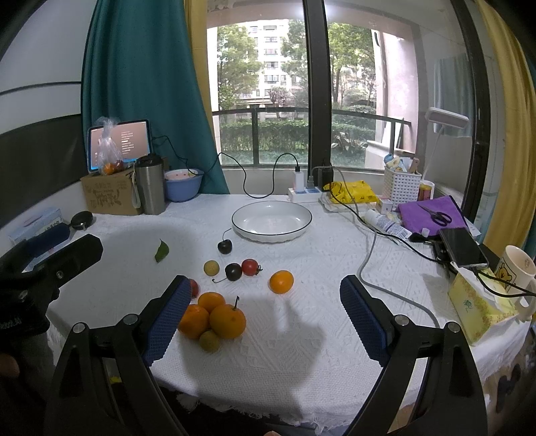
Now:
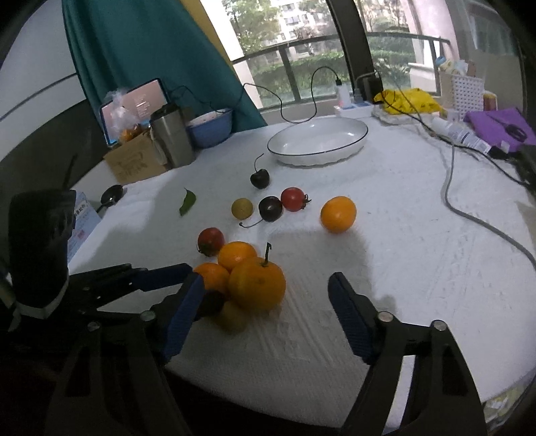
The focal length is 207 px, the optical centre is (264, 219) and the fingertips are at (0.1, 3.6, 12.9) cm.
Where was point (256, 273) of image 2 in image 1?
[230, 314]
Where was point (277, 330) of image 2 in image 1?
[240, 350]
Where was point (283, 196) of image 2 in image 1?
[243, 264]
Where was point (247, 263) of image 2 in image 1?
[222, 307]
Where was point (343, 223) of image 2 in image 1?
[284, 288]
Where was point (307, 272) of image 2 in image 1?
[258, 317]
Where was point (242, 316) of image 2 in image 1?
[217, 341]
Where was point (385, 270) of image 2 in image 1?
[310, 318]
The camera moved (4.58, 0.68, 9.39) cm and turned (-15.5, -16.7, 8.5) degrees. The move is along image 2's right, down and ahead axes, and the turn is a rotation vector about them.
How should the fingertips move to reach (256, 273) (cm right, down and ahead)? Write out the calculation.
Match in image 1: (230, 314)
Lens distortion: small
Without the rotation = (230, 314) rotated by (15.5, 16.7, -8.5) degrees = (301, 252)
Shift in x = 301 - 256 = 45 px
Pixels from centre = 301 - 264 = 37 px
Depth = (focal length · move right - pixels from centre · move ahead) / shift = (207 · 4.58 - 37 · 9.39) / 45 = (948.06 - 347.43) / 45 = 600.63 / 45 = 13.3 cm
Right of the camera = (x - centre x) · depth / focal length = (256 - 264) · 13.3 / 207 = -0.5 cm
Down from the camera = (y - centre y) · depth / focal length = (273 - 219) · 13.3 / 207 = 3.5 cm
Offset = (right, down, depth) - fingertips = (-0.5, 3.5, 13.3) - (0.1, 3.6, 12.9) = (-0.6, -0.1, 0.4) cm
Would closing now pinch that exact spot? yes
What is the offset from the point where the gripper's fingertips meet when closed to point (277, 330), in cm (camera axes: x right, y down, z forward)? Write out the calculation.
Match in image 1: (240, 350)
Lens distortion: too large to triangulate
Depth by eye ≈ 13.9 cm
Right of the camera ≈ 0.9 cm
Down from the camera ≈ 8.3 cm
Offset = (right, down, depth) - fingertips = (0.9, 8.3, 13.9) - (0.1, 3.6, 12.9) = (0.8, 4.7, 1.0) cm
Would closing now pinch that exact spot? no
